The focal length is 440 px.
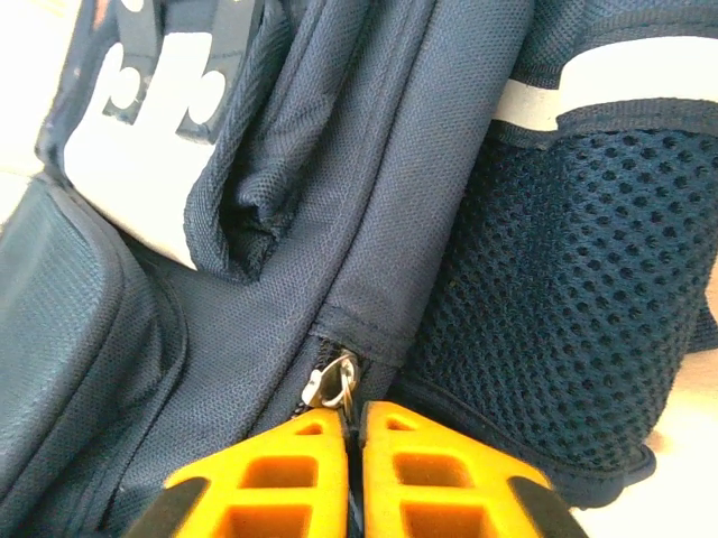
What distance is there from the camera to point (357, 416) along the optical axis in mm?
85

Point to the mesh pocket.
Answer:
(561,314)

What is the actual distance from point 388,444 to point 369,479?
0.010 m

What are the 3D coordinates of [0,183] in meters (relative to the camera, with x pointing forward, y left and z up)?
(0.573, 0.476, 0.112)

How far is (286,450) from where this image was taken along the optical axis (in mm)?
72

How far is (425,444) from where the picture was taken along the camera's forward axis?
0.073 meters

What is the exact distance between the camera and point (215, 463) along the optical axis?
6.7cm

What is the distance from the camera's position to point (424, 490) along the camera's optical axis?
60 millimetres

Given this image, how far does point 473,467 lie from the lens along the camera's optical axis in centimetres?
6.6

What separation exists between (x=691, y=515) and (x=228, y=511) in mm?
124

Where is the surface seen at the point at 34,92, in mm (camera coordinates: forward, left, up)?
(565, 425, 229)

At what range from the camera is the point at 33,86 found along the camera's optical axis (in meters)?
0.562

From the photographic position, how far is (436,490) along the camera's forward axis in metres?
0.061

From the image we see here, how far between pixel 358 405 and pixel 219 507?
0.052 meters

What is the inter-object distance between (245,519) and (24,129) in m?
0.700
